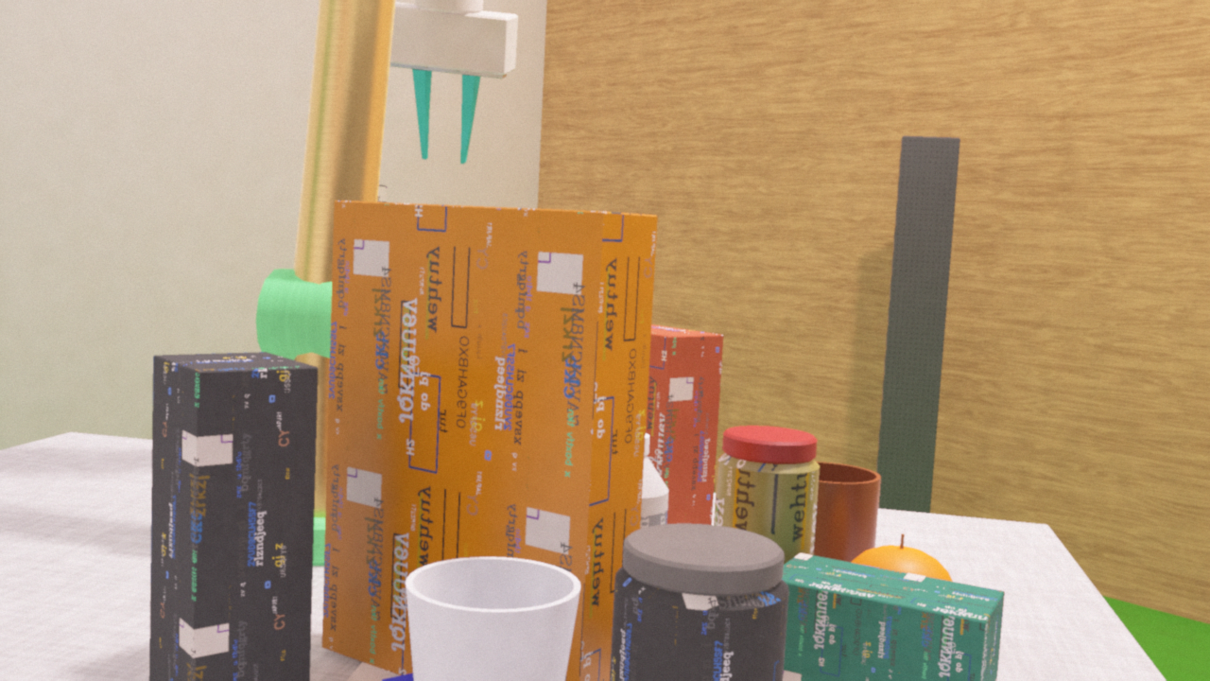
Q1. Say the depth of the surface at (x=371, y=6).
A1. 36.8 inches.

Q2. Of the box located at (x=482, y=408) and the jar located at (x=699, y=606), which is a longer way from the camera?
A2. I think the box.

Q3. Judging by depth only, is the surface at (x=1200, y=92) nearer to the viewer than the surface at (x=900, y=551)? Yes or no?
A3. no

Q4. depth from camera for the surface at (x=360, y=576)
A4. Roughly 28.0 inches from the viewpoint.

